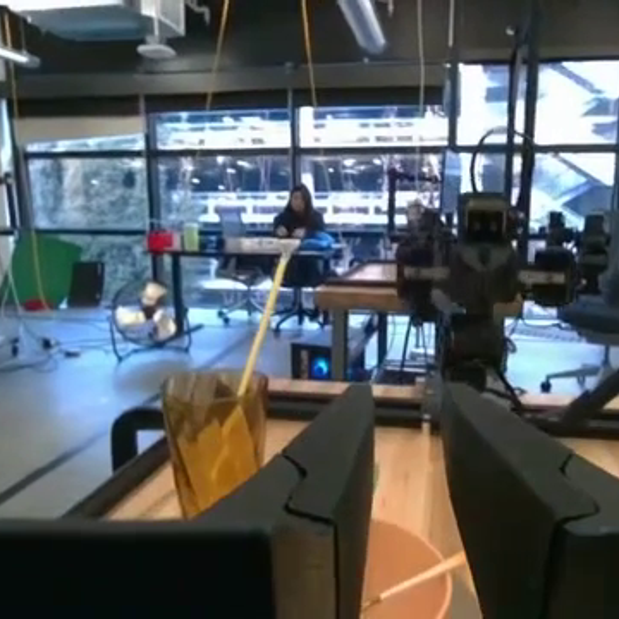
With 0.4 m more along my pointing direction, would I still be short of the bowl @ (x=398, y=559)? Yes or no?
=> No
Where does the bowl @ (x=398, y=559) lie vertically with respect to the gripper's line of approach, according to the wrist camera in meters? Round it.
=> 0.24 m down in the wrist view.
